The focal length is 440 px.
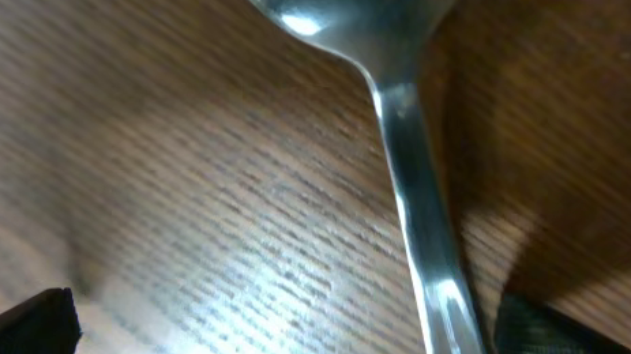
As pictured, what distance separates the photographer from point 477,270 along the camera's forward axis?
0.099 meters

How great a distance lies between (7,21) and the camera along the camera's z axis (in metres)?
0.077

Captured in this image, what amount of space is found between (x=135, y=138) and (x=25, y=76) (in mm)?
24

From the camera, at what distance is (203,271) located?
0.099 meters

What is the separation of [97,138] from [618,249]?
110 mm

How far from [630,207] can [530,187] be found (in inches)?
0.81

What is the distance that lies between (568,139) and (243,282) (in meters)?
0.073

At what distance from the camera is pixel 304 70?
0.081m

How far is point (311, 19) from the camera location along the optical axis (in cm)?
7.2

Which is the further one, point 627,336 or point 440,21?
point 627,336

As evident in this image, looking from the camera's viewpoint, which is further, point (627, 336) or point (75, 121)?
point (627, 336)

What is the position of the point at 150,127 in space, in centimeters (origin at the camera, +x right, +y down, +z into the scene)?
(-3.3, -1.0, 8.5)

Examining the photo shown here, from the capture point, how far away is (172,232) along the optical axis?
3.72 inches

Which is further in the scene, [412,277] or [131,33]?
[412,277]

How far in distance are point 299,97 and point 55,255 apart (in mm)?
66

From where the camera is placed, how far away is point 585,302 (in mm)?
102

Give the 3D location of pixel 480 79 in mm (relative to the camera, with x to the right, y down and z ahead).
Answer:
(30, -18, 82)

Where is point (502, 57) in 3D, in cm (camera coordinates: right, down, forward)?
(3.3, -2.2, 8.1)

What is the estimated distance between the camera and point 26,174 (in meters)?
0.089

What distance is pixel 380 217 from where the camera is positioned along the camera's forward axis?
0.307ft

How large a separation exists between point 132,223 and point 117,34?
4.0 cm
